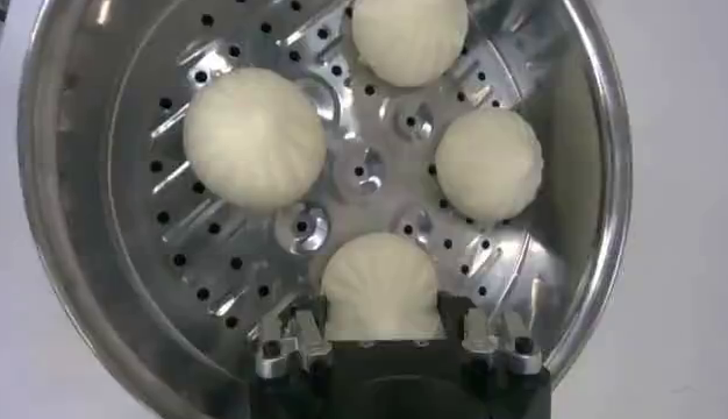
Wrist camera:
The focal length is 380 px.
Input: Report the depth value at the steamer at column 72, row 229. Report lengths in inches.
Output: Approx. 5.5 inches.
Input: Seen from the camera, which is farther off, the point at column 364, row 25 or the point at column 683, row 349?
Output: The point at column 683, row 349.
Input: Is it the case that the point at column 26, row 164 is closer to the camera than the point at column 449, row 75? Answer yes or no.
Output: Yes.
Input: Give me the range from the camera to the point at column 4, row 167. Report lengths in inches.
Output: Approx. 7.6 inches.
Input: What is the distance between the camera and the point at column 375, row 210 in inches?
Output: Approx. 9.7 inches.
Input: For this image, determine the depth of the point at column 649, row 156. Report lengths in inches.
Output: Approx. 15.1 inches.
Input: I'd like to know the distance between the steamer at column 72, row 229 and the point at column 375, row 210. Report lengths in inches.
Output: Approx. 6.2 inches.
